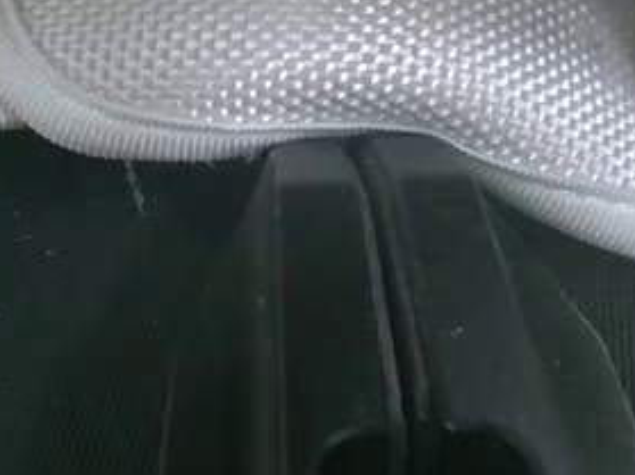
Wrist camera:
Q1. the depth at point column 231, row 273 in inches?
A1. Somewhere near 2.6 in.

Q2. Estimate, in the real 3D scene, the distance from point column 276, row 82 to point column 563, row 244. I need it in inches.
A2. They're about 1.3 in apart.

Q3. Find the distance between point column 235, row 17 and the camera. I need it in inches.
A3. About 3.3 in from the camera.

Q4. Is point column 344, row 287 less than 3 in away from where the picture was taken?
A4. Yes

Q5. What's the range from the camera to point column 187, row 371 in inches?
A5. About 2.5 in.

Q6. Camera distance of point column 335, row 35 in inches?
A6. 3.2 in or so.

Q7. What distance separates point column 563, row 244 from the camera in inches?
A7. That's 3.6 in.

